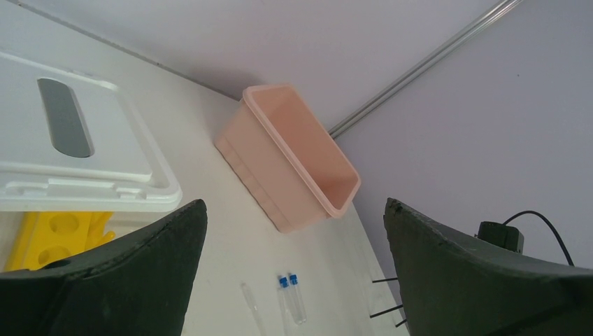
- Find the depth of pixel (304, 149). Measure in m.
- 0.729m
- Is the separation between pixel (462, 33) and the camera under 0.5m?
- nope
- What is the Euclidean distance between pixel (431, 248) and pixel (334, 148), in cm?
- 61.1cm
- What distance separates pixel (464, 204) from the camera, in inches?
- 31.9in
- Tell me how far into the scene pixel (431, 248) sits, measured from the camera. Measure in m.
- 0.096m
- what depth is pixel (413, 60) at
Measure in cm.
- 91.6cm
